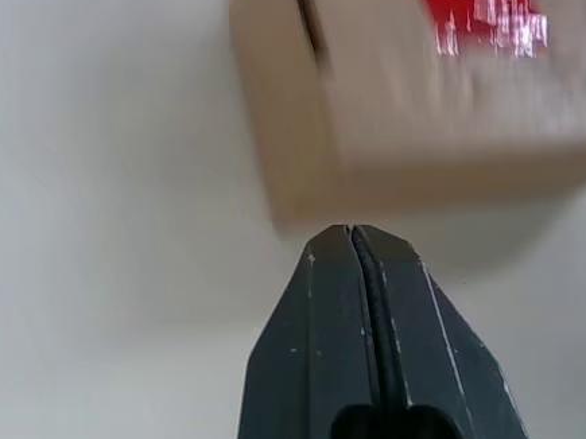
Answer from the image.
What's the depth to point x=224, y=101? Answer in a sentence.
Its depth is about 200 mm.
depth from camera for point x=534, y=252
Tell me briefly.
Roughly 219 mm.
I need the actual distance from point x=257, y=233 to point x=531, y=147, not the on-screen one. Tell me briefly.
Best guess: 94 mm.
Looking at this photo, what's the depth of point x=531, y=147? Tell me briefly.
About 160 mm from the camera.
